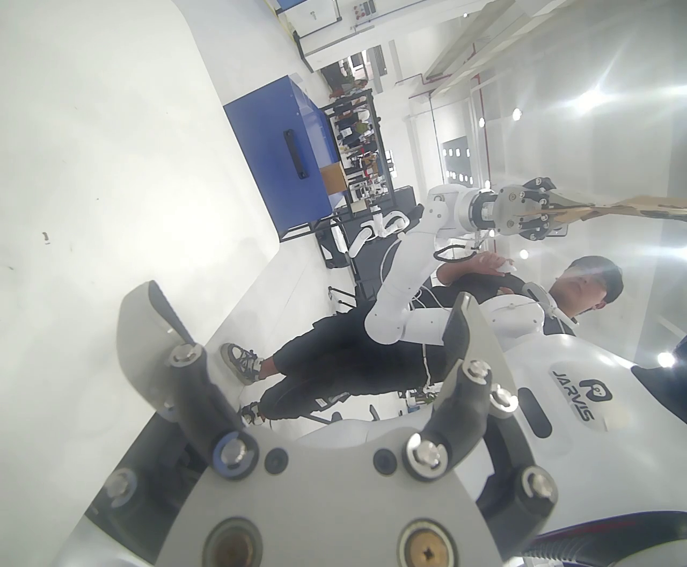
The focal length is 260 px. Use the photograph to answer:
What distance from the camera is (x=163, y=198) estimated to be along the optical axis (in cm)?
37.3

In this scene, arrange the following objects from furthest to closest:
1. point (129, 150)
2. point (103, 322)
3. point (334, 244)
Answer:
point (334, 244), point (129, 150), point (103, 322)

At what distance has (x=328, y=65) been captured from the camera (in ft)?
18.910

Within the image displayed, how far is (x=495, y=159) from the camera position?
5918 millimetres

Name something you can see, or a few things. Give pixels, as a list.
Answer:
- carton (643, 208)

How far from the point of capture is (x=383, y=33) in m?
4.694

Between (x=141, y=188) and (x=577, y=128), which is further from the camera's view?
(x=577, y=128)

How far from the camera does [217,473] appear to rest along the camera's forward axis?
55mm

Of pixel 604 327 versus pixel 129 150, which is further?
pixel 604 327

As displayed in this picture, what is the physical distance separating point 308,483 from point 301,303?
8.404ft

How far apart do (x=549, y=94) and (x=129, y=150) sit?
6475 millimetres

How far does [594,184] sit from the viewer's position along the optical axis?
3.898 m

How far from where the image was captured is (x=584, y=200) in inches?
11.33

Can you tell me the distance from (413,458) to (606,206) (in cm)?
38.8

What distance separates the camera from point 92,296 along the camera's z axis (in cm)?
25.2

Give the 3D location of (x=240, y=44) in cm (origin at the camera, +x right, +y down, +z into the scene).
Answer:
(-96.5, -248.3, 252.3)

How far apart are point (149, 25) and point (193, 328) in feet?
1.775

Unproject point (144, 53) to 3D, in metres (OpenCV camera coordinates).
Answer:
(-0.315, -0.381, 0.389)
